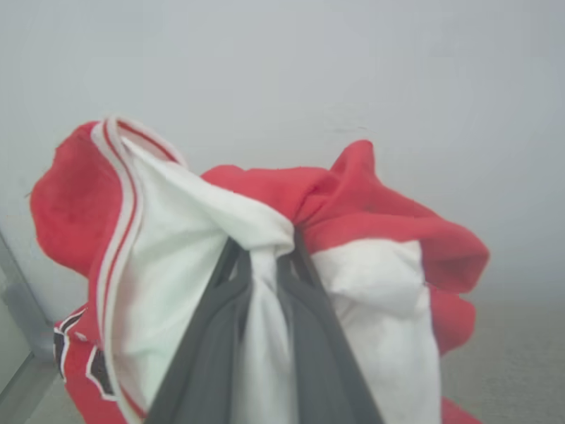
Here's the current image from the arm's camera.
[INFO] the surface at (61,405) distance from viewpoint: 12.1 inches
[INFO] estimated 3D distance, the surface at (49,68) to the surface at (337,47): 16.3 inches
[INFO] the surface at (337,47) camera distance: 16.4 inches
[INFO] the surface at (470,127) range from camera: 17.1 inches
